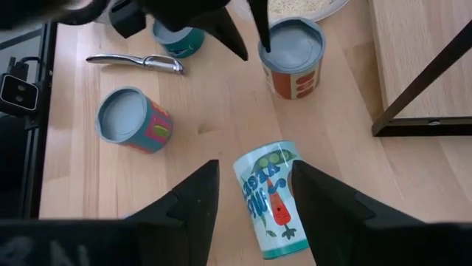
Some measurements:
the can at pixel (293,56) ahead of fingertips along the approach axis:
14.0 cm.
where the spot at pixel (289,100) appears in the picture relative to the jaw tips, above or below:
Above.
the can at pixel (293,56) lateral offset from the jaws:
Right: 4.3 cm.
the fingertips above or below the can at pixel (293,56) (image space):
Below.
